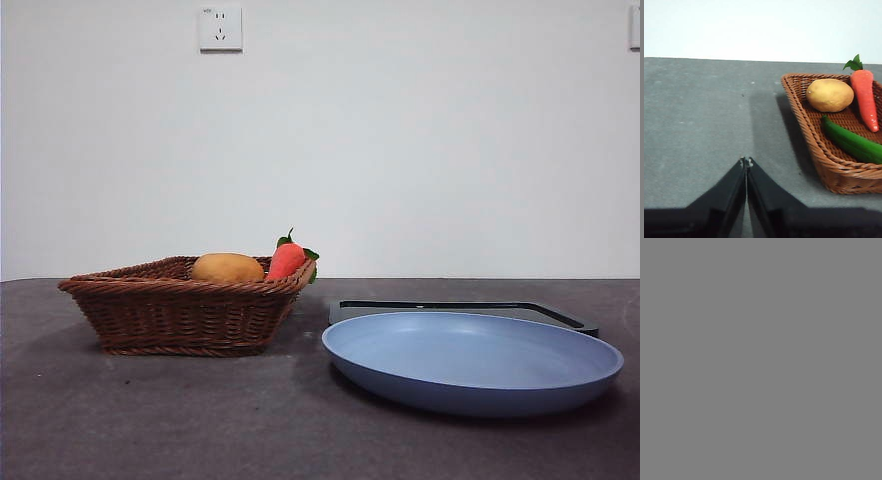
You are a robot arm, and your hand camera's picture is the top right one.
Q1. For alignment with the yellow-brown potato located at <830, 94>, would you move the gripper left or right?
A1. right

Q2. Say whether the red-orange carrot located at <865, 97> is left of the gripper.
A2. no

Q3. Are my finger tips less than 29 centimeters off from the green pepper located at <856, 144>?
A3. yes

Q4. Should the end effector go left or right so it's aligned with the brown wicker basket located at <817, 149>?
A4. right

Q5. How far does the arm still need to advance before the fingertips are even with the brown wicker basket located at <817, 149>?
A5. 11.4 centimeters

